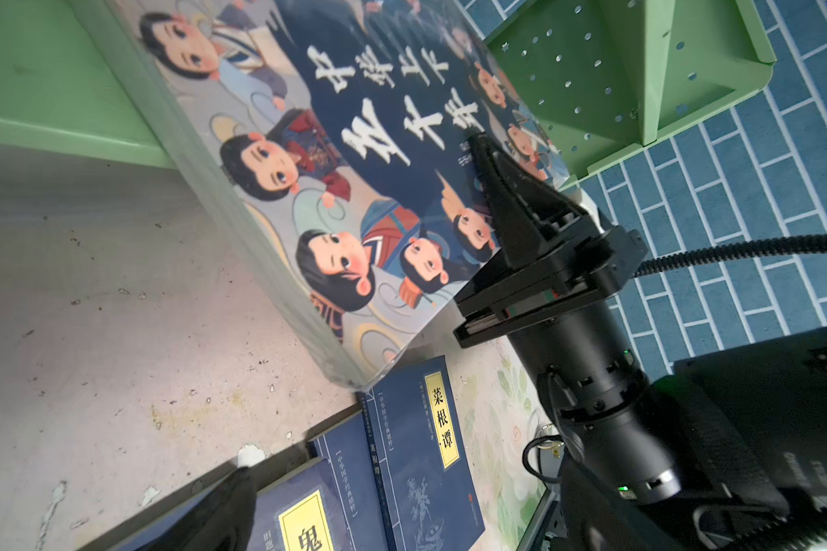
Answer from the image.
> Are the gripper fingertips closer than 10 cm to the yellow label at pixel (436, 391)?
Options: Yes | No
No
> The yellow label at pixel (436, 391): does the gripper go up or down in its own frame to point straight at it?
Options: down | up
down
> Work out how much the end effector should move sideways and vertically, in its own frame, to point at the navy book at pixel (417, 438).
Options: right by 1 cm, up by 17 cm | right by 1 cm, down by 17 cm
right by 1 cm, down by 17 cm
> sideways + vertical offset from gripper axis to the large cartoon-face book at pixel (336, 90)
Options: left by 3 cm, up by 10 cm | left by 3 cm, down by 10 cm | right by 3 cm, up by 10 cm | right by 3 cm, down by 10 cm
left by 3 cm, up by 10 cm
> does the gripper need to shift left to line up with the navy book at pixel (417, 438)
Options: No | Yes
No
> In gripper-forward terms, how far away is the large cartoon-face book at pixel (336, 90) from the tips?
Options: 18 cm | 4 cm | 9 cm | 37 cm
9 cm
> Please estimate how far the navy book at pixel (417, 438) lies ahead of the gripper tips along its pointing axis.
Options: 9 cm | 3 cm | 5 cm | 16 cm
16 cm
